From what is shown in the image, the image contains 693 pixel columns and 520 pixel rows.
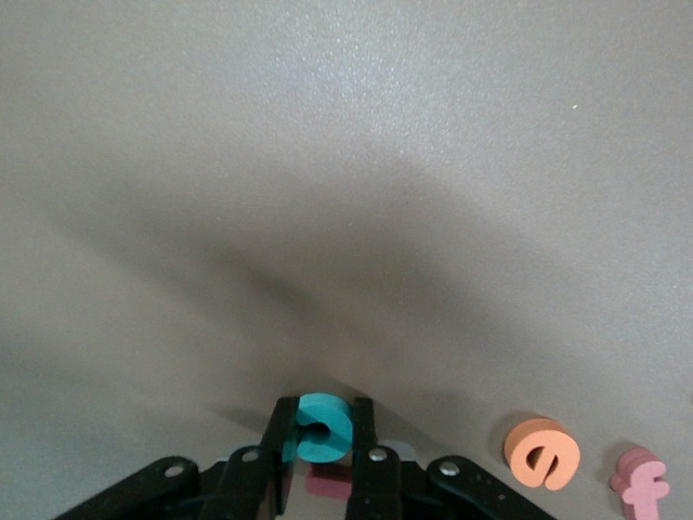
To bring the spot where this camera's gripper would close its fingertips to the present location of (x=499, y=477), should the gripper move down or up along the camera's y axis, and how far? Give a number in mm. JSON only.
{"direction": "down", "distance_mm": 20}

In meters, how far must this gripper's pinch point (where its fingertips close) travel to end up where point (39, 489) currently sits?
0.116

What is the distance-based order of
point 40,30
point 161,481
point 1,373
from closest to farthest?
point 161,481 < point 40,30 < point 1,373

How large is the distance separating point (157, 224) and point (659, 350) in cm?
18.0

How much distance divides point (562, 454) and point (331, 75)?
154mm

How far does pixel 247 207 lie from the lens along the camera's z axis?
13.8cm

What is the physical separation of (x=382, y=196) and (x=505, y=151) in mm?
41

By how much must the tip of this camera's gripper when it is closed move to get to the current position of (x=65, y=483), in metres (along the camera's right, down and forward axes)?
(-0.103, 0.025, 0.001)

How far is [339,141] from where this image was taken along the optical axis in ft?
0.433

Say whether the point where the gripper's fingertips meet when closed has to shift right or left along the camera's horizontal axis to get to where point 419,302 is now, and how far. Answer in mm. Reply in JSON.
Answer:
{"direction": "right", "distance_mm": 34}

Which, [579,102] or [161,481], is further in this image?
[579,102]

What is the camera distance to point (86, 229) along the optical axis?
0.460 feet

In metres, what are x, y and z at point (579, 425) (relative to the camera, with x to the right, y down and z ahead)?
(0.086, 0.060, 0.156)

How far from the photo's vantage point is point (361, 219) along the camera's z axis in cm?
13.8

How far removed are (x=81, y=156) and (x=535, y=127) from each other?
0.145m

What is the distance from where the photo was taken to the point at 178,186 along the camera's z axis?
13.6 centimetres

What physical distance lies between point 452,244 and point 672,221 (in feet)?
0.239

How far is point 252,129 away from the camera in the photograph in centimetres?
13.2

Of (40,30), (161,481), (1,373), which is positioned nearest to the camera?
(161,481)

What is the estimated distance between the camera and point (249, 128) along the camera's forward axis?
0.132m

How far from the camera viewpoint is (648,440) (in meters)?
0.157

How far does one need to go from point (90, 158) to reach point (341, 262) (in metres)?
0.088

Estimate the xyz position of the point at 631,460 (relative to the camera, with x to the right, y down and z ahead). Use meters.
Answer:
(0.106, 0.074, 0.156)

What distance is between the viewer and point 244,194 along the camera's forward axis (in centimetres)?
13.7

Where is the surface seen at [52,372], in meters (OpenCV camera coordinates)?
(-0.110, 0.040, 0.153)

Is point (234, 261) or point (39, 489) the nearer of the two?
point (234, 261)

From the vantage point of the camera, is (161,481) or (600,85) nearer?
(161,481)
